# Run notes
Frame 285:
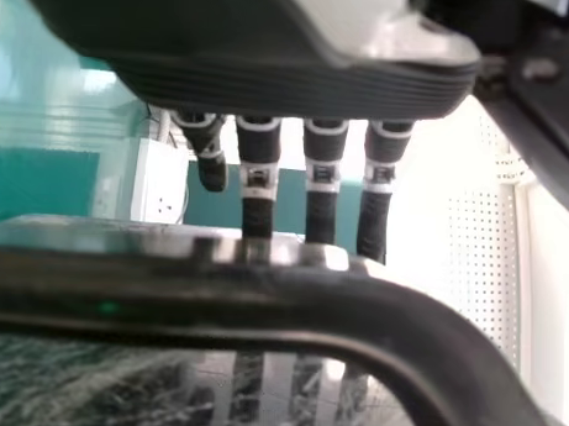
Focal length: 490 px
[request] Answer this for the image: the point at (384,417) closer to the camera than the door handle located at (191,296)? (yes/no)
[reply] No.
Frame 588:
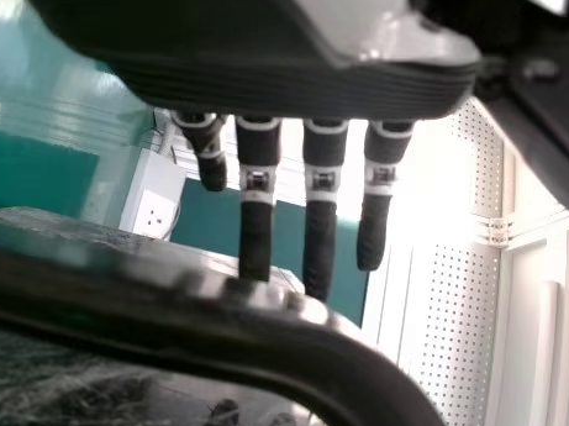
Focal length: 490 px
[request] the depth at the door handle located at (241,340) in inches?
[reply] 1.7 in.
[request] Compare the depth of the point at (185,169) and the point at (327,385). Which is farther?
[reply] The point at (185,169).
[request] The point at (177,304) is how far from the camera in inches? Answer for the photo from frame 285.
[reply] 1.5 in.
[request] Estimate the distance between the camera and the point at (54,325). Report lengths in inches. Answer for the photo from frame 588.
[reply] 1.6 in.
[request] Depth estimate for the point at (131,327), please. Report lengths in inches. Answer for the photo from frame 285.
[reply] 1.5 in.
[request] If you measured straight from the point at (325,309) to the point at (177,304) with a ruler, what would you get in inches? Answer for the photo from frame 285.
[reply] 0.5 in.
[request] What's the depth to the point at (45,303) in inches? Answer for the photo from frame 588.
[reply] 1.6 in.
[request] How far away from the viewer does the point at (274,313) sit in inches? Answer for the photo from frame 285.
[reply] 1.6 in.
